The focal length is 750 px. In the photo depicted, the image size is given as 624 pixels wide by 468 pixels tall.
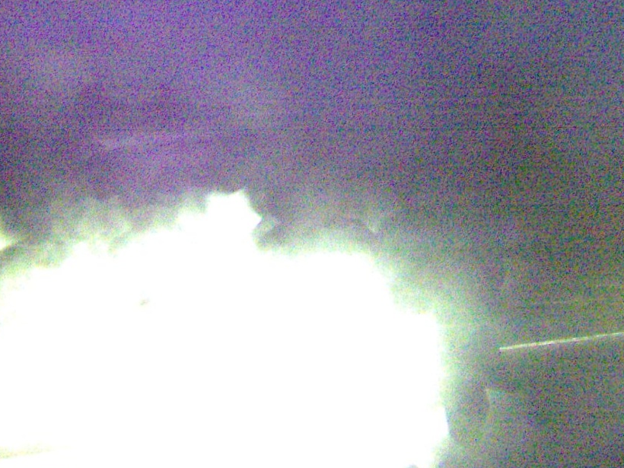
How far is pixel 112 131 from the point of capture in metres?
10.2

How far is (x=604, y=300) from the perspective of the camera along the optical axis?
5.37 meters

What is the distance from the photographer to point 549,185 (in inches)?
602

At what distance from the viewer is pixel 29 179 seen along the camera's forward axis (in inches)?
343

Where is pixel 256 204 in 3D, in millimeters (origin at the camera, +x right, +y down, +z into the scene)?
(-867, -434, 11492)

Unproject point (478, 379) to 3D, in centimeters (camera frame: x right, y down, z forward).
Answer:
(93, 80, 457)

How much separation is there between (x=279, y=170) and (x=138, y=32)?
10.8 feet

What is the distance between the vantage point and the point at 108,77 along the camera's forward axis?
1024 centimetres

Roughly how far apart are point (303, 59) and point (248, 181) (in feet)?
6.54

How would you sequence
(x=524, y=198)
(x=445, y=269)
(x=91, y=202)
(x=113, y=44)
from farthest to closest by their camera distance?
(x=524, y=198)
(x=113, y=44)
(x=91, y=202)
(x=445, y=269)

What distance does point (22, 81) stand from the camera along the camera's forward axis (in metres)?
10.1

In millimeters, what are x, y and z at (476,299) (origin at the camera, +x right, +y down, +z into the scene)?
(1122, 435, 5517)

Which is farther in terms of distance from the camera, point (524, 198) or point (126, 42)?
point (524, 198)

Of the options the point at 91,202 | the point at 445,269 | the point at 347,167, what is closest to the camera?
the point at 445,269

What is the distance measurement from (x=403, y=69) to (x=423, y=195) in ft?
9.72

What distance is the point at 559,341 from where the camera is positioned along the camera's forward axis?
5065 mm

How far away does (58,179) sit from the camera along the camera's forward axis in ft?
31.3

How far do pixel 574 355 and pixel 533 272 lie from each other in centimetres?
61

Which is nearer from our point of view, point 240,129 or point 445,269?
point 445,269

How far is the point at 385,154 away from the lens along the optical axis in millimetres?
12650

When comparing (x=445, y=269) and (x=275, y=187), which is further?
(x=275, y=187)

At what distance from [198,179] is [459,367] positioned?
7.43 meters

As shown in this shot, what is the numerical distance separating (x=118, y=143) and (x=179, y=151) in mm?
1056
